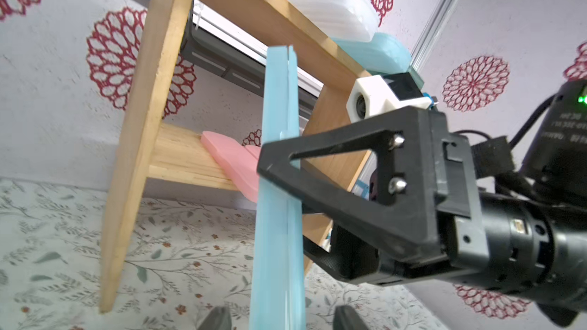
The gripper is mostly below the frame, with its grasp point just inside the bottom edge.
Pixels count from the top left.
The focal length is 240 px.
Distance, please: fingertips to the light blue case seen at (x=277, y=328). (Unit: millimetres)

About 7 mm

